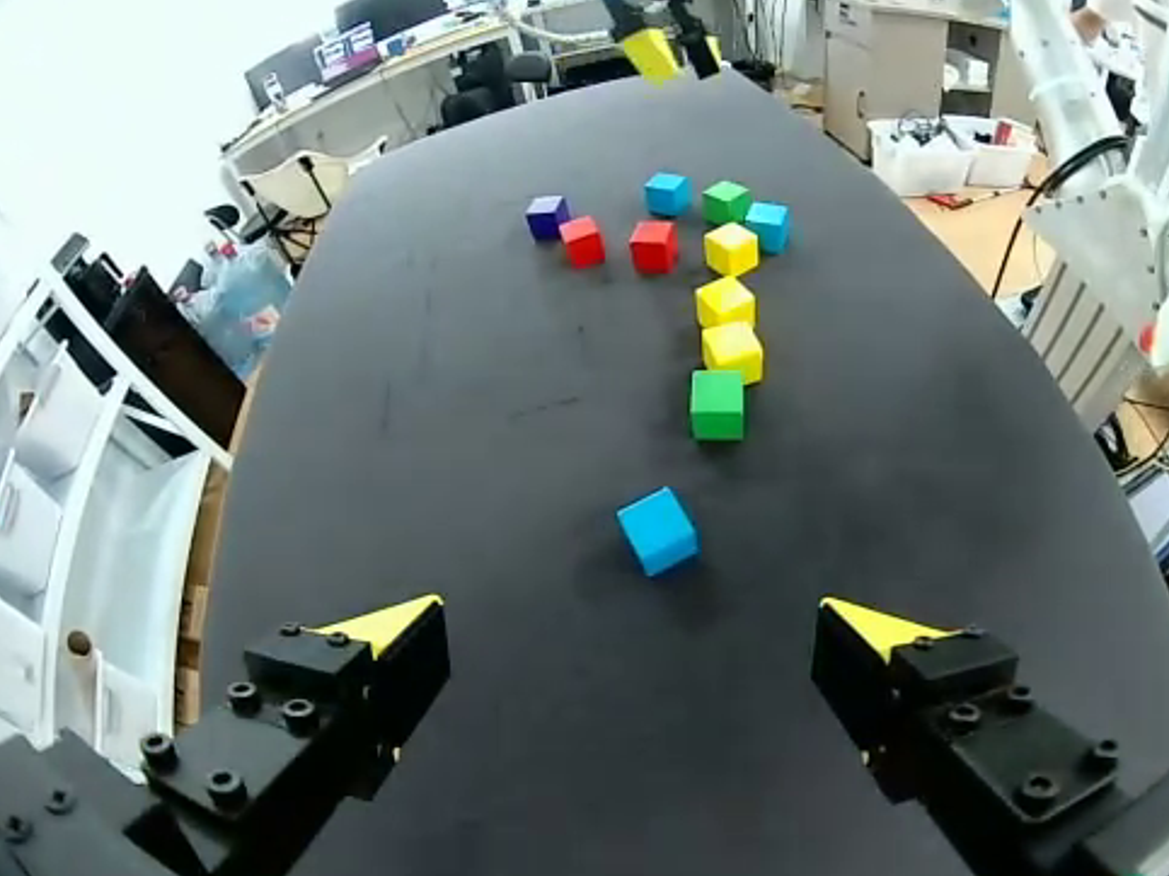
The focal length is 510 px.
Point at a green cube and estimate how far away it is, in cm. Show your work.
Position in the image: (715, 390)
Opposite edges: (717, 371), (717, 439)
Apparent size = 439 - 371 = 68 px
Actual size ≈ 4.0 cm
Distance = focal length × actual size / apparent size = 510 × 4.0 / 68 = 30.0 cm
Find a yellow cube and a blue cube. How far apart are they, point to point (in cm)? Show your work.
Yellow cube: pixel (732, 347), depth ≈ 30.6 cm
Blue cube: pixel (661, 531), depth ≈ 24.7 cm
Difference across the image ≈ 11.0 cm
Depth difference = 30.6 - 24.7 = 5.9 cm
Total distance = √(difference across the image² + depth difference²) = √(11.0² + 5.9²) = 12.5 cm
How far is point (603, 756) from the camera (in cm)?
21.1
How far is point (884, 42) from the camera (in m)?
1.39
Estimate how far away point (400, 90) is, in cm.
245.4
